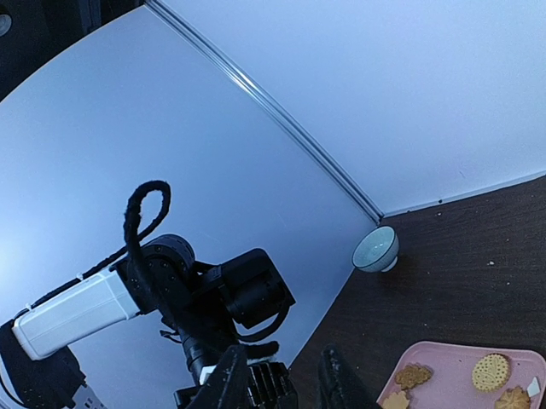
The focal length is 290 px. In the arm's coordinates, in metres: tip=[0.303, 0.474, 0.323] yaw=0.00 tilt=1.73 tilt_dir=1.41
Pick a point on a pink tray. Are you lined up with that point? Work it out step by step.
Pink tray: pixel (450, 389)
Spot straight below the gripper: below the image
Gap right in the image ~ 0.001 m
Gap up in the image ~ 0.136 m
Image right, in the arm's axes = (cos(yaw), sin(yaw)) = (cos(0.00), sin(0.00)) = (1.000, 0.000)
Image up, in the arm's axes = (-sin(yaw), cos(yaw)) = (0.000, 1.000)
Move = gap right * image right + gap up * image up = 0.001 * (1.000, 0.000) + 0.136 * (0.000, 1.000) = (0.001, 0.136) m
Goal = tip + move = (0.303, 0.474) + (0.001, 0.136) = (0.304, 0.610) m
Length of the move = sqrt(0.001**2 + 0.136**2) = 0.136 m
Lined up (within 0.02 m)? 0.136 >= 0.02, so no
